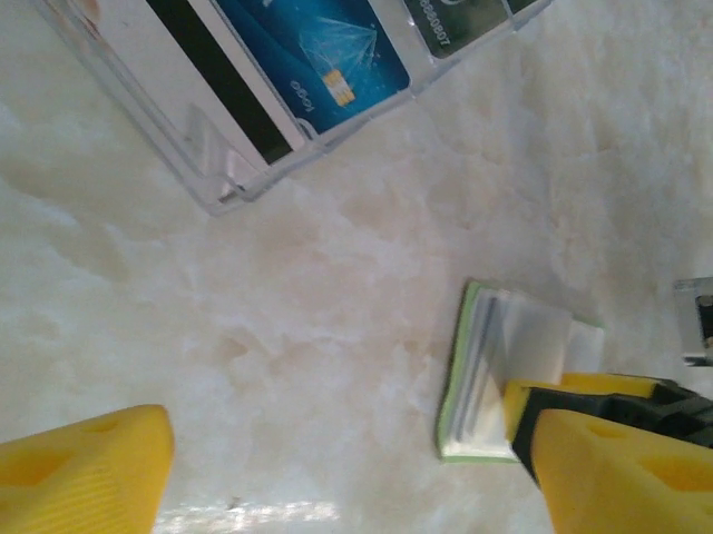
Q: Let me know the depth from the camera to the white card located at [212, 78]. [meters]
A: 0.137m
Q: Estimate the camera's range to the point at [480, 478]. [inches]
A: 10.5in
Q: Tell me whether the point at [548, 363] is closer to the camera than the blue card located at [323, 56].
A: nope
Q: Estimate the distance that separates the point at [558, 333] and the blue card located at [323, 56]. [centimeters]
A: 24.9cm
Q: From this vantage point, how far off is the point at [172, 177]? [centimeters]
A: 16.8cm
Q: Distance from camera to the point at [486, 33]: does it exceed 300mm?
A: nope
